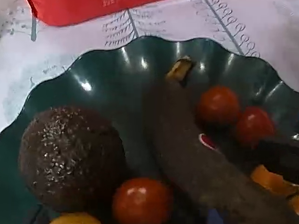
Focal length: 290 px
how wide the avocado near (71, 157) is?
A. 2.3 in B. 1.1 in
A
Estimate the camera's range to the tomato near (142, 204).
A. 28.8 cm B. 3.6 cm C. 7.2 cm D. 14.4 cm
D
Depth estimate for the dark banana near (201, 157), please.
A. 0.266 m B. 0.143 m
B
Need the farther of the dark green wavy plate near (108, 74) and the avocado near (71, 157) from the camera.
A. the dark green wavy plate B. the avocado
A
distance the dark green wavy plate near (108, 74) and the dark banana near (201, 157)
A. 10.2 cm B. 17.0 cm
A
